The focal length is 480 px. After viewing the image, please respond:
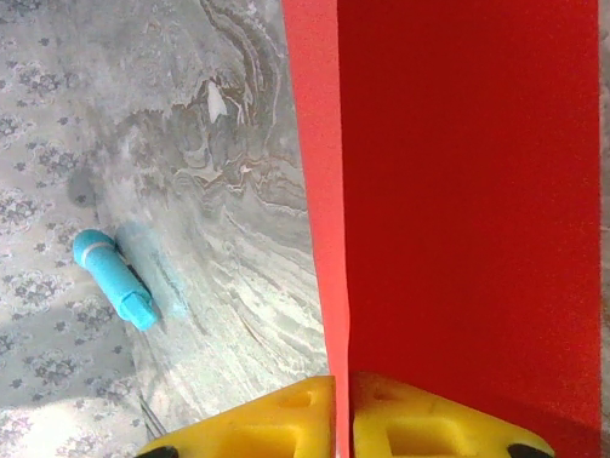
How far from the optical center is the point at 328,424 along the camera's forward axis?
0.233 ft

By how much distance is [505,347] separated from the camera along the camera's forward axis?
0.311ft

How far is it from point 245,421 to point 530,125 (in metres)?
0.070

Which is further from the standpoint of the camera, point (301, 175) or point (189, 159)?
point (189, 159)

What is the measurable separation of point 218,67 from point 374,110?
0.118m

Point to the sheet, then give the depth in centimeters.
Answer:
[469,167], 9.3 centimeters

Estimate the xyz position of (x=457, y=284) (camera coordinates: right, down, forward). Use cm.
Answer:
(3.3, 1.2, 10.0)

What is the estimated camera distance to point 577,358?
85 mm

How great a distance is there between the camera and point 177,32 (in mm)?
238

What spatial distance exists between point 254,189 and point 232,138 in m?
0.026

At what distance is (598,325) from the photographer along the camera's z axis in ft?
0.268

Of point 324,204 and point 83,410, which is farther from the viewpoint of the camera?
point 83,410

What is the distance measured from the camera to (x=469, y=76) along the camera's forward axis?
0.292ft

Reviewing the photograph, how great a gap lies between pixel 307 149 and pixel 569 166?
89 millimetres

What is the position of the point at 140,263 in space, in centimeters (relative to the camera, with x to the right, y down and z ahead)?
(-16.3, 3.4, 48.2)

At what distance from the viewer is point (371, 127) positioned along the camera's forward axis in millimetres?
108

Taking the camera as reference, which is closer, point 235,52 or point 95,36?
point 235,52

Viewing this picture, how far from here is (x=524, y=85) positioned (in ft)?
0.268
